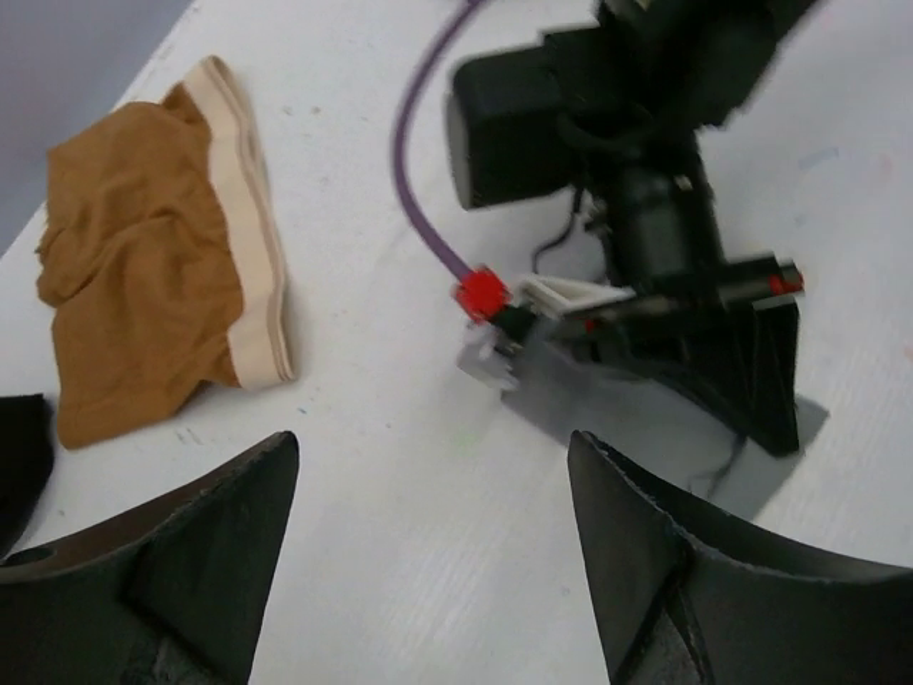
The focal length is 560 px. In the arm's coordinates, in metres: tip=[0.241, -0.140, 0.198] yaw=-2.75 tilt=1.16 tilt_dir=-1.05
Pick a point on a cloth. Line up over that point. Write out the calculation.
Cloth: at (163, 278)
Where the gripper would land: (535, 483)
Offset right in the image ≈ -0.265 m
Offset up in the image ≈ 0.147 m
Image right, in the arm's axes = (cos(yaw), sin(yaw)) = (cos(-2.75), sin(-2.75)) = (-0.924, -0.382)
Image up, in the arm's axes = (-sin(yaw), cos(yaw)) = (0.382, -0.924)
Move = offset right × image right + offset up × image up = -0.265 × (-0.924, -0.382) + 0.147 × (0.382, -0.924) = (0.301, -0.035) m
Goal = tip + move = (0.241, -0.140) + (0.301, -0.035) = (0.542, -0.175) m
Length of the move = √(0.301² + (-0.035)²) = 0.303 m
Lined up before the move (within 0.02 m)? 0.303 ≥ 0.02, so no
